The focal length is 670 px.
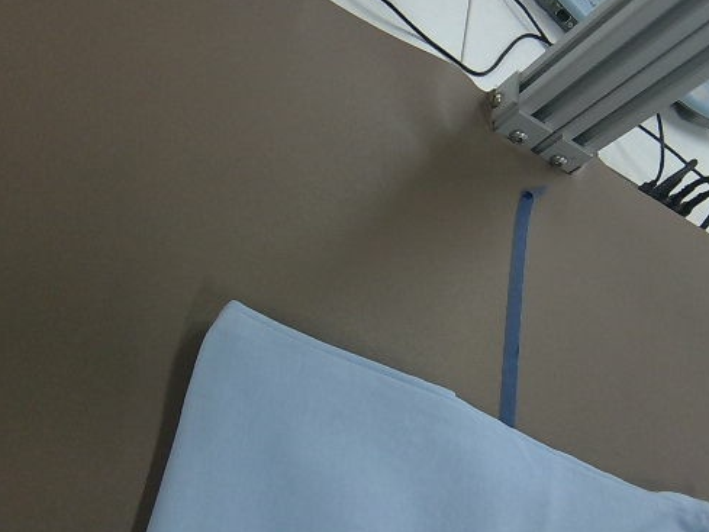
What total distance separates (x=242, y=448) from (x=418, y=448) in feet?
0.271

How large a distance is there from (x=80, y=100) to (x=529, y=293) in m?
0.245

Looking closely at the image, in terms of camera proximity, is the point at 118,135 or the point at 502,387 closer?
the point at 118,135

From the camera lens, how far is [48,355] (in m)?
0.239

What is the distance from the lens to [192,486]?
0.246m

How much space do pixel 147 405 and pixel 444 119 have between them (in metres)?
0.236

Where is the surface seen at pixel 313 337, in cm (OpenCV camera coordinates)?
(-1.8, 3.1, 29.5)

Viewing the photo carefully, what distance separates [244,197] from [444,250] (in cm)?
11.1

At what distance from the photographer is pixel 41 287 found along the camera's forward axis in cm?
24.7

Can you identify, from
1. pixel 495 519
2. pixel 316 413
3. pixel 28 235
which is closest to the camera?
pixel 28 235

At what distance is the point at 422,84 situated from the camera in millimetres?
394

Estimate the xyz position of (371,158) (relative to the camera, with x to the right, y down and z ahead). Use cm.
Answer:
(0.9, -5.6, 35.2)

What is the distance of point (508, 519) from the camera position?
0.310 m

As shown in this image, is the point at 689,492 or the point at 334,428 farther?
the point at 689,492

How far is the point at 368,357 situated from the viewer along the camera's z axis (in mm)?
306

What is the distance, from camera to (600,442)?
0.359 meters

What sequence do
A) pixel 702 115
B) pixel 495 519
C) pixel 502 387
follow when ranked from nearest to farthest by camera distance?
pixel 495 519
pixel 502 387
pixel 702 115

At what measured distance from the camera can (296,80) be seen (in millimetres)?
347

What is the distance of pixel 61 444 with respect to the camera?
0.231 meters

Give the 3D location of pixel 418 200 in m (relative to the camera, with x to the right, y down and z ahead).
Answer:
(0.034, -0.035, 0.358)

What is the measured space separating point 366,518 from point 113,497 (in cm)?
10.0

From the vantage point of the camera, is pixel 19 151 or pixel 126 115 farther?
pixel 126 115

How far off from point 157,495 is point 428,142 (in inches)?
9.18
